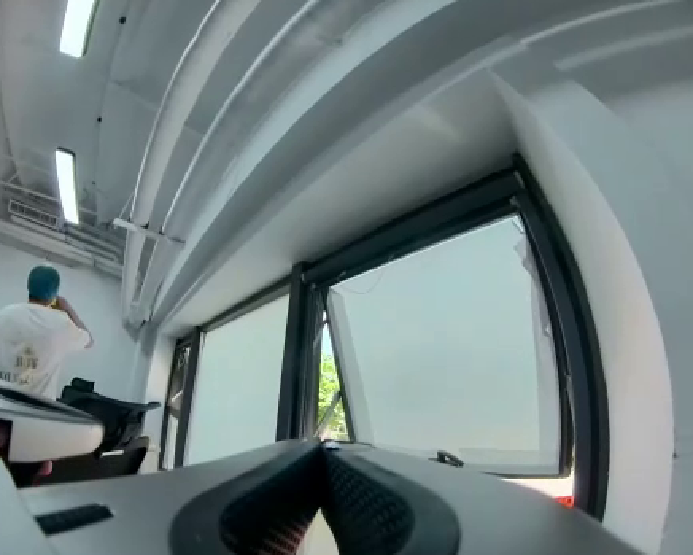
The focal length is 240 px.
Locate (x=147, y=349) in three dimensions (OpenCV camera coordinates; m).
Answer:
(-2.844, 0.933, 2.649)

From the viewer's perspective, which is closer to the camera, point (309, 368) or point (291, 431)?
point (291, 431)

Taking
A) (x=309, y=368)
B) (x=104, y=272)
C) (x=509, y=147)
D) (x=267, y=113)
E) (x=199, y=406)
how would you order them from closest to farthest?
(x=509, y=147) → (x=267, y=113) → (x=309, y=368) → (x=199, y=406) → (x=104, y=272)

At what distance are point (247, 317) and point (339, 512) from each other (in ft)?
5.26

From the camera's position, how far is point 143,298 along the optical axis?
1.97 meters

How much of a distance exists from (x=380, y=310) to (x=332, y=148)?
23.29 inches

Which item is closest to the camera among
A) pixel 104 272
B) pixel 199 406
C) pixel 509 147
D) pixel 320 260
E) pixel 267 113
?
pixel 509 147

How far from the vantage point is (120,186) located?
187.3cm

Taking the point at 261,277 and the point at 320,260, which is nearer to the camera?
the point at 320,260

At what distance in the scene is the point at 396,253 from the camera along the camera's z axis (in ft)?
2.59

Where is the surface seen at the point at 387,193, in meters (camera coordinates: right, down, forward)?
(0.127, -0.264, 0.749)

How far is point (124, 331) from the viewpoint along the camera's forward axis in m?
2.68

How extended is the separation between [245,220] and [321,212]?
0.41 m

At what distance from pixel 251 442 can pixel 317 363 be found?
0.73 meters

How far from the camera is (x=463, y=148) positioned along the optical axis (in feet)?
1.95

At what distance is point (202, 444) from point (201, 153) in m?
2.10

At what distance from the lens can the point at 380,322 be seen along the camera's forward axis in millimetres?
925

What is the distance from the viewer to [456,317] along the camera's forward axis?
2.448 ft

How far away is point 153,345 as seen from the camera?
8.085ft

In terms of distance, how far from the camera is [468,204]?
644 millimetres

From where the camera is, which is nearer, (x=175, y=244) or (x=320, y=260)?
(x=320, y=260)

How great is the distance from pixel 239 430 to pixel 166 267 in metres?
1.25

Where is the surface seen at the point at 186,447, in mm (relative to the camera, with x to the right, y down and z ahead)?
(-1487, 1556, 1597)
